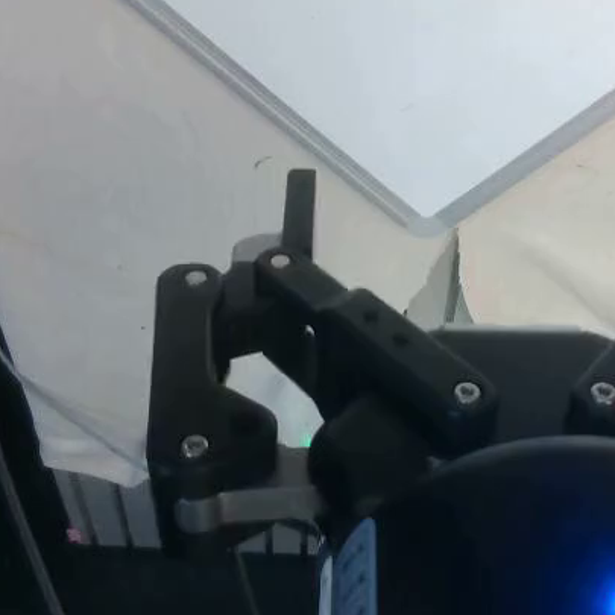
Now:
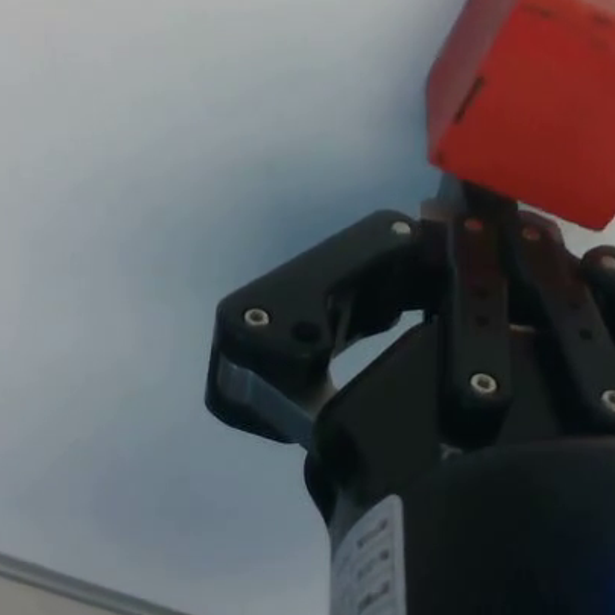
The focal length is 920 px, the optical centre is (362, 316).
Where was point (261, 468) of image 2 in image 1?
out of view
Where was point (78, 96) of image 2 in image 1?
out of view
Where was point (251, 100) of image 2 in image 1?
out of view
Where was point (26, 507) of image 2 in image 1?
out of view
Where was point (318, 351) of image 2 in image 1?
moved
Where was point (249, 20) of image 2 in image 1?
out of view
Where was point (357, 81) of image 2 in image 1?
out of view
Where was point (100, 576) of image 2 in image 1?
out of view
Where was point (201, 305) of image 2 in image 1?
out of view
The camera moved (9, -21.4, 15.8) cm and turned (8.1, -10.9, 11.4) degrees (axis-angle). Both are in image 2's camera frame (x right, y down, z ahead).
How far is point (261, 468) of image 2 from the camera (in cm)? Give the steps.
Same point in image 1: out of view, so can't triangulate
Estimated depth ≈ 38.1 cm
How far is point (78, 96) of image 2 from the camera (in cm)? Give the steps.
Same point in image 1: out of view, so can't triangulate
Estimated depth ≈ 27.8 cm
